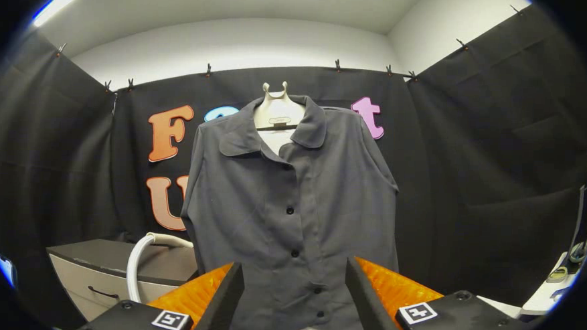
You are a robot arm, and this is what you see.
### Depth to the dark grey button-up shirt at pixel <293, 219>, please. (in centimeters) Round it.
41

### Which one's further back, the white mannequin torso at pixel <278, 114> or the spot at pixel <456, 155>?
spot at pixel <456, 155>

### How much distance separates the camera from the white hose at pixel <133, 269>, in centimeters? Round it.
33

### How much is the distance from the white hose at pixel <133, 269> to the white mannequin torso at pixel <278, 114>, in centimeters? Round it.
54

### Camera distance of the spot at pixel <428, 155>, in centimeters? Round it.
130

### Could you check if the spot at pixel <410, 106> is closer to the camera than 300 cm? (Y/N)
Y

